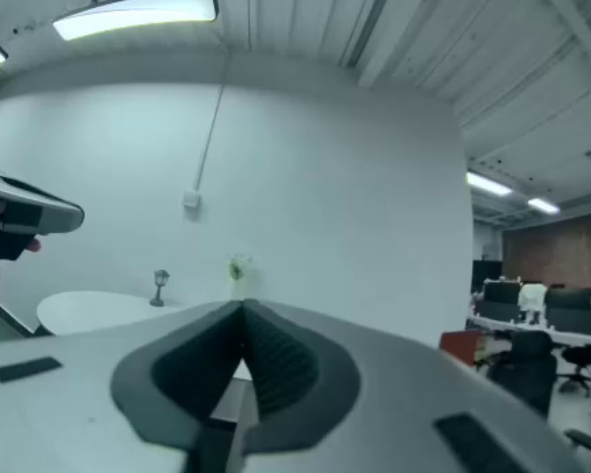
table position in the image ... column 103, row 311
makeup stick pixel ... No makeup stick in this image.
